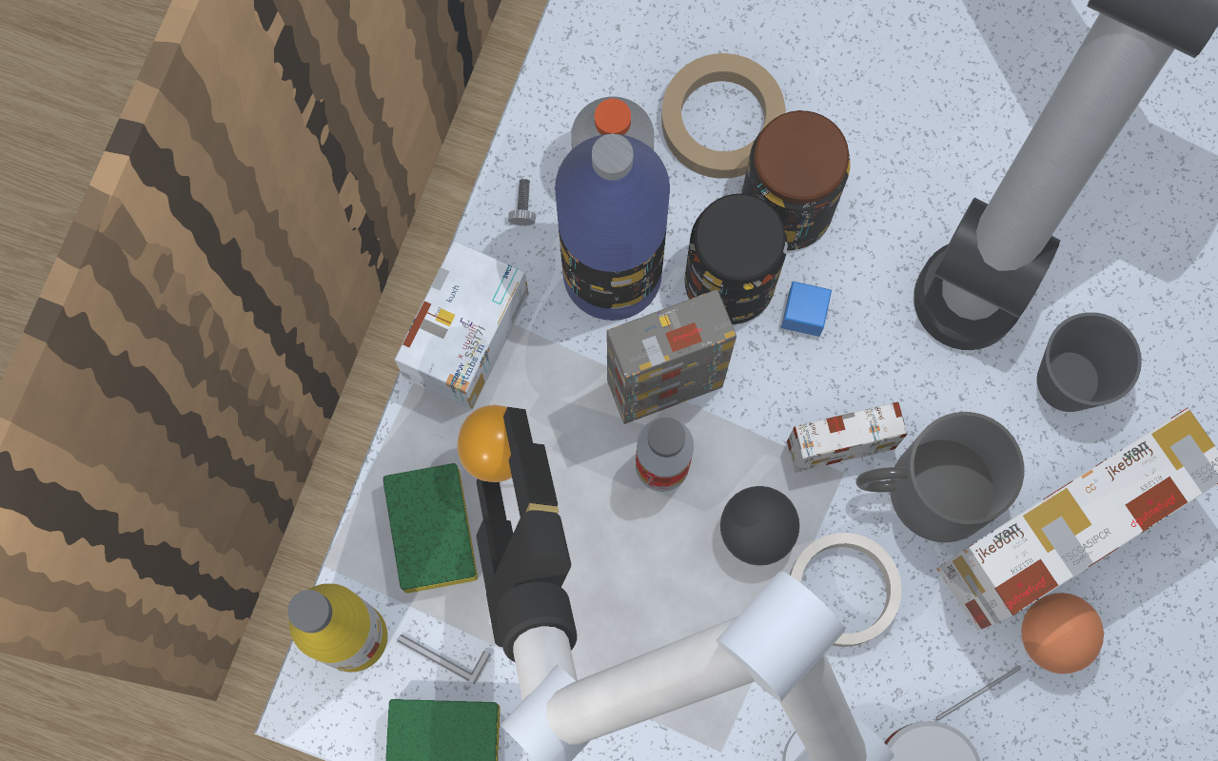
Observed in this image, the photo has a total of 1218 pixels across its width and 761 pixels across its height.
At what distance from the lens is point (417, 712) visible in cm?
150.4

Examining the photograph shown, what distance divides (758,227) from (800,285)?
11.5cm

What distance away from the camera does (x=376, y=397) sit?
243.5 centimetres

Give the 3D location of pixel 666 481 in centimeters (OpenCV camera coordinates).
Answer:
(4.8, 8.5, 152.9)

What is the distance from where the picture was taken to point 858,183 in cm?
164.0

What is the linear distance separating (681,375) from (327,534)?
1.029 meters

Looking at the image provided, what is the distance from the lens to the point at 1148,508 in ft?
4.688

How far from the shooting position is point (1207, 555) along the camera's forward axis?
1567mm

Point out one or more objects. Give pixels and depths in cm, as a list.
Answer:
- box (462,324): 153.6 cm

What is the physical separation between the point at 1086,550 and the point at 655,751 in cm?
39.3

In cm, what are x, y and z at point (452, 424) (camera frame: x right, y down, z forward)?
(-13.6, 3.9, 159.2)

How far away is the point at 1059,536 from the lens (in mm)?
1424

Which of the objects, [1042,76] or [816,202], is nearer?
[816,202]

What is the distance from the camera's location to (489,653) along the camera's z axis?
1544 millimetres

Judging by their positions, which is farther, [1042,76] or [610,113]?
[1042,76]

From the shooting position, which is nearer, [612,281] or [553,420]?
[612,281]

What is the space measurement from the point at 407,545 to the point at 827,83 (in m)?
0.564

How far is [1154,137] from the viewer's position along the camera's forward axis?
1.649 meters
